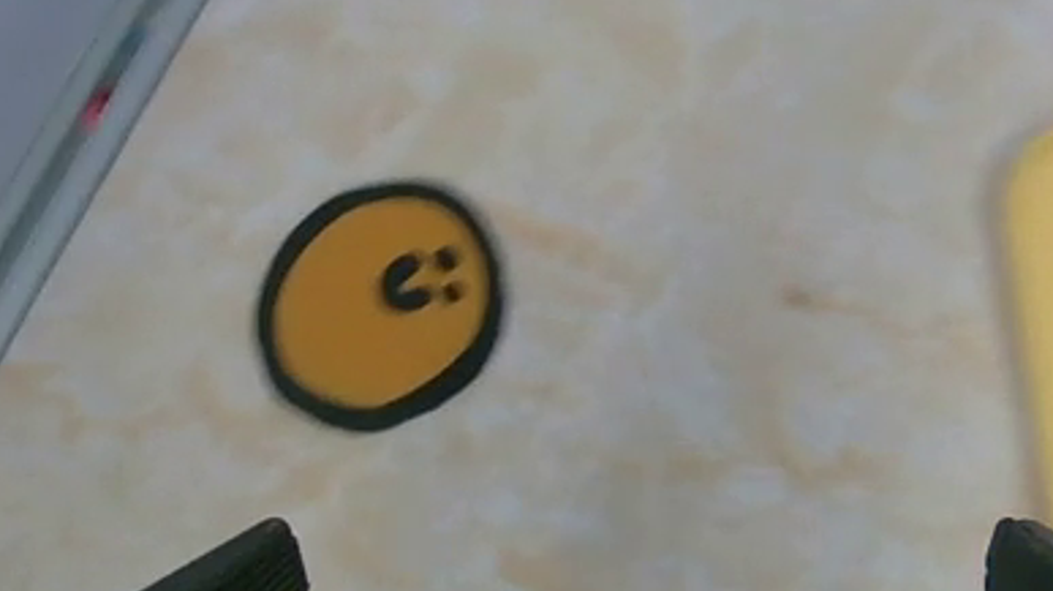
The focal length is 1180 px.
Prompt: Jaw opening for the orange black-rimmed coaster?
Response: About 0.084 m.

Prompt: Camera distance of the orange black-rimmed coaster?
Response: About 0.399 m.

